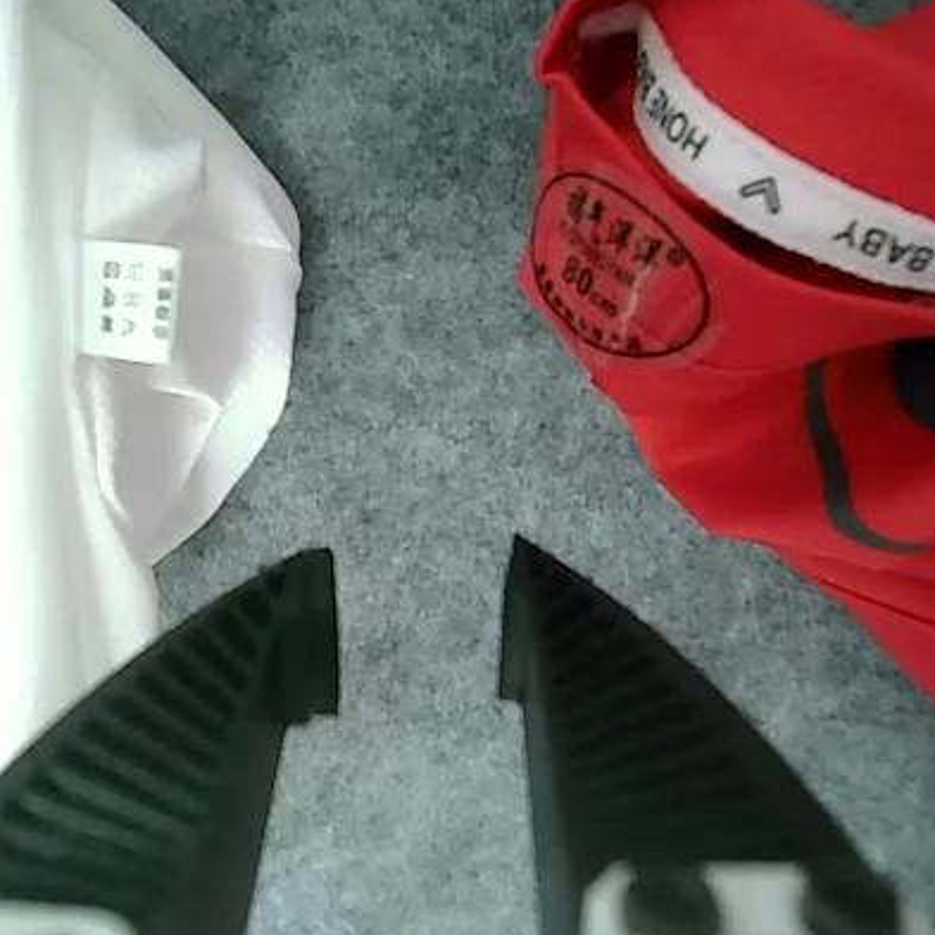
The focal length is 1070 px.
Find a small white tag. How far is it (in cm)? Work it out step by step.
Location: (132, 281)
Endpoints: (123, 359), (134, 242)
Size in the image = √((134 − 123)² + (359 − 242)²) = 118 px
True size ≈ 1.4 cm
Distance from the camera = focal length × true size / size in the image = 1070 × 1.4 / 118 = 12.7 cm
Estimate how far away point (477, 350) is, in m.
0.183
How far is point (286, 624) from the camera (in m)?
0.118
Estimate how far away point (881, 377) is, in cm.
16.6
